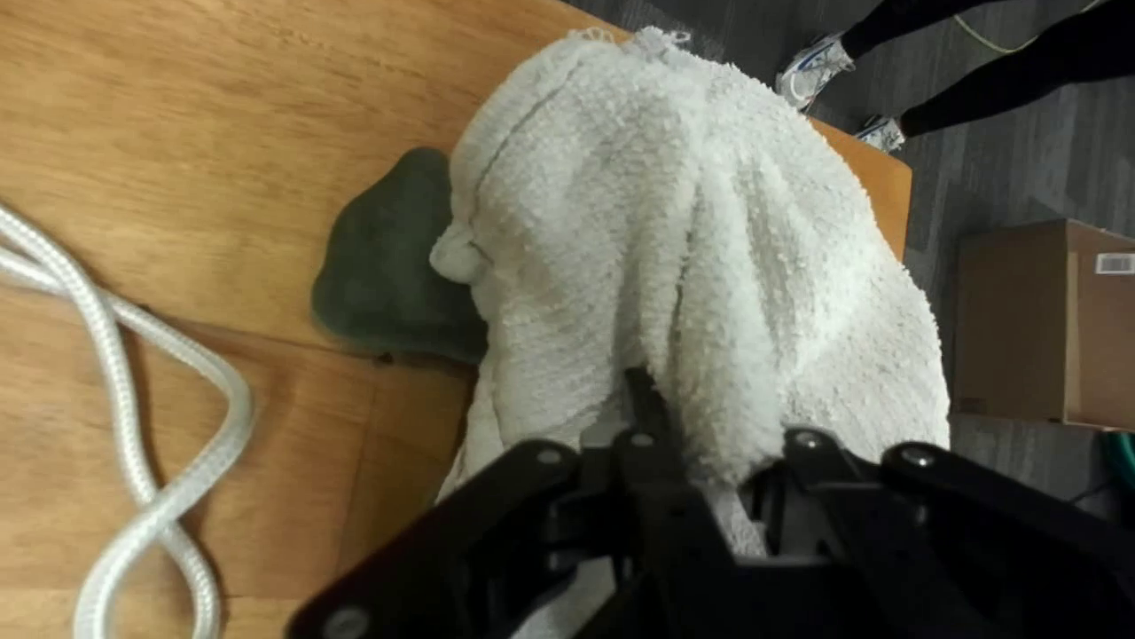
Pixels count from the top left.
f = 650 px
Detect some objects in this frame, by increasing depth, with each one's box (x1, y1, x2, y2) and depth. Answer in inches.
white rope: [0, 204, 252, 639], 6.6 in
dark green stone: [311, 147, 487, 364], 8.1 in
white sneaker: [775, 34, 854, 111], 54.2 in
brown cardboard box: [953, 220, 1135, 430], 55.5 in
white sneaker: [856, 115, 906, 154], 57.8 in

